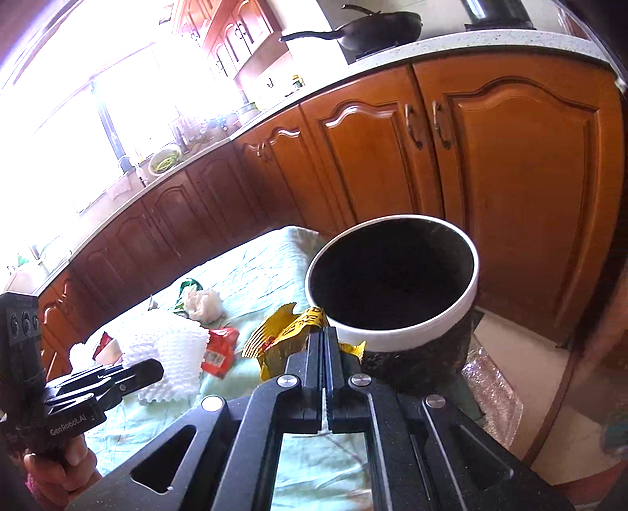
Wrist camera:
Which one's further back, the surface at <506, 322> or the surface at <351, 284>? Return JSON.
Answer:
{"value": "surface at <506, 322>"}
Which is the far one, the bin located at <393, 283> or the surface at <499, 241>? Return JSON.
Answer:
{"value": "surface at <499, 241>"}
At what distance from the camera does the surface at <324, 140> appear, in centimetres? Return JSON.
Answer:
{"value_cm": 74.2}
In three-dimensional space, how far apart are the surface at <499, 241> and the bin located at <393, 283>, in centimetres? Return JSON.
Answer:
{"value_cm": 34.6}
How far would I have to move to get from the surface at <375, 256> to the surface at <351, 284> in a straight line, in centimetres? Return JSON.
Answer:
{"value_cm": 5.6}
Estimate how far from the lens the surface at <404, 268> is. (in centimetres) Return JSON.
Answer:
{"value_cm": 35.5}
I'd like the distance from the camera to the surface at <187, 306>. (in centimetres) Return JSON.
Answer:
{"value_cm": 33.9}
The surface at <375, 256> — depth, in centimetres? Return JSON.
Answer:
{"value_cm": 35.5}
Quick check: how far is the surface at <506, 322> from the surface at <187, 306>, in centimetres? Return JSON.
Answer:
{"value_cm": 83.7}
